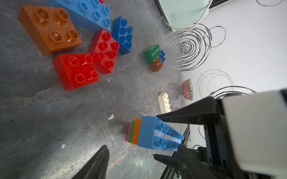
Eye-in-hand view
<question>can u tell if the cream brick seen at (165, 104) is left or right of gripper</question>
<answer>right</answer>
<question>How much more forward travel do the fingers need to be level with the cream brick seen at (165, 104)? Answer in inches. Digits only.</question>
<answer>7.6</answer>
